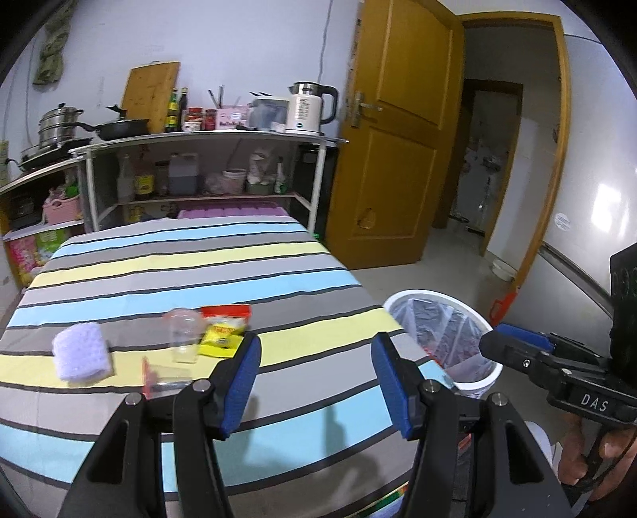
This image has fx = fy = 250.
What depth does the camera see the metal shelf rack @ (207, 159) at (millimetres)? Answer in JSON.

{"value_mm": 1126}

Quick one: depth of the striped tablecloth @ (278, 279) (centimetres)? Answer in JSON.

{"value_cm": 35}

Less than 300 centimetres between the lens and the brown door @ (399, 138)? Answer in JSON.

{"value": true}

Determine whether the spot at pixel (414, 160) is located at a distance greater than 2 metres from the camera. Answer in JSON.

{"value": false}

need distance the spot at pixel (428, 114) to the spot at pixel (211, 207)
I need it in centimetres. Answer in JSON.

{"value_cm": 130}

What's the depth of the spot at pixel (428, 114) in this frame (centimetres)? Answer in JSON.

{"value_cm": 106}

